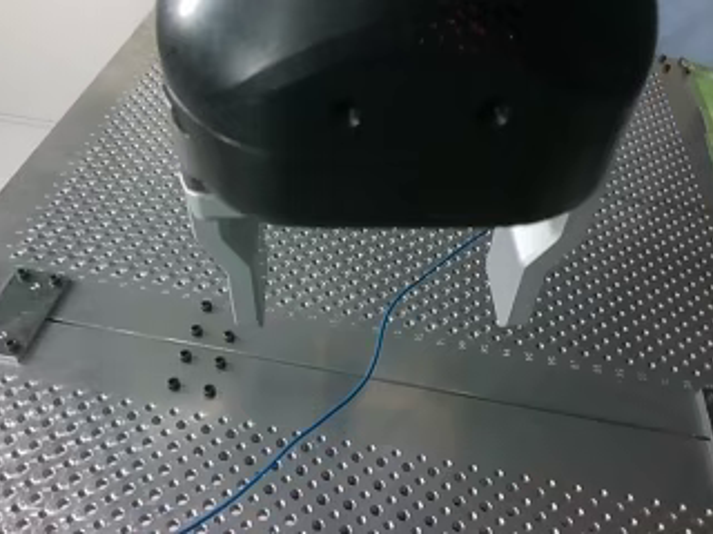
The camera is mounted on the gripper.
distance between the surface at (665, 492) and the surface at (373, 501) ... 228 mm
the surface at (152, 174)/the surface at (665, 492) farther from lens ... The surface at (152, 174)
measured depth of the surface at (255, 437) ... 527 mm
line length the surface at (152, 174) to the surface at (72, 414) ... 316 mm
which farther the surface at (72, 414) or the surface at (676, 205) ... The surface at (676, 205)
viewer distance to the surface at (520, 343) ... 627 mm
